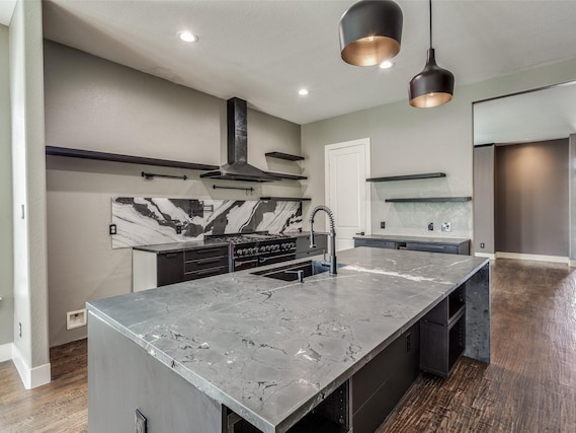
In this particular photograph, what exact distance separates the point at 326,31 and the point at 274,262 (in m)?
2.62

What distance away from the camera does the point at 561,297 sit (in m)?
4.18

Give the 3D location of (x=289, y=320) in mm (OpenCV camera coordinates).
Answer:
(4, 376, 1107)

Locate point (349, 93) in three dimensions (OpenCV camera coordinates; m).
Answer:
(0.83, -1.64, 4.10)

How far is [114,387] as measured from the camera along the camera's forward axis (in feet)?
3.92

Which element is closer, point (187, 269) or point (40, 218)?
point (40, 218)

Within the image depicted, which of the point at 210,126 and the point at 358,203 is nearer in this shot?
the point at 210,126

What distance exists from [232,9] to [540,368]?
3627mm

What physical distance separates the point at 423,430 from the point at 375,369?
536 millimetres

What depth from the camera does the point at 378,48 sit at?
5.56 feet

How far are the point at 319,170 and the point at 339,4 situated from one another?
3.13 meters

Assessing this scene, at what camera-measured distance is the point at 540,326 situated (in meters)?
3.17

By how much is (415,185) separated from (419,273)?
8.97ft

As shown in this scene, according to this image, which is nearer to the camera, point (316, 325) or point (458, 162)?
point (316, 325)

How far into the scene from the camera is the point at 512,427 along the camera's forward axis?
1732 mm

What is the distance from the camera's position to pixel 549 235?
22.8 ft

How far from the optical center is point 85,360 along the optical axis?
2611 mm

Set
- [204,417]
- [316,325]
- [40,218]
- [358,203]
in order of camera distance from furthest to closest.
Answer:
[358,203]
[40,218]
[316,325]
[204,417]

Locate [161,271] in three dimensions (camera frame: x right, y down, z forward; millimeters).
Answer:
(-1213, 524, 2962)

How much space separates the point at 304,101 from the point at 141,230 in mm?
2760

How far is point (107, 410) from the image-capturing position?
4.10 feet

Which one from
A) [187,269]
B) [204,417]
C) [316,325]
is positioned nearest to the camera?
[204,417]

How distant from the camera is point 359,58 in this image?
1.74 metres
